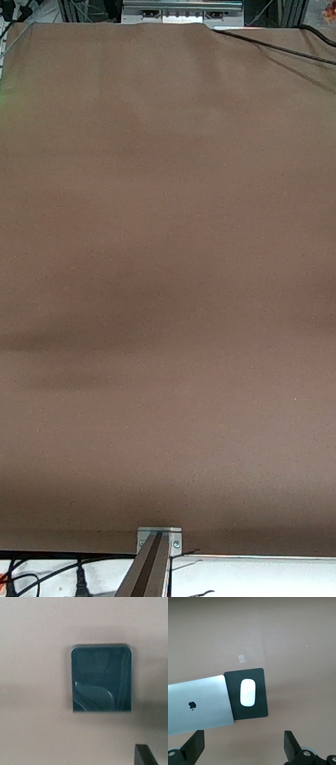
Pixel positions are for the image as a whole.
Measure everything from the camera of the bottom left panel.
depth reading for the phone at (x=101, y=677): 12.5 in.
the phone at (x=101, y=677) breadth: 3.0 in.
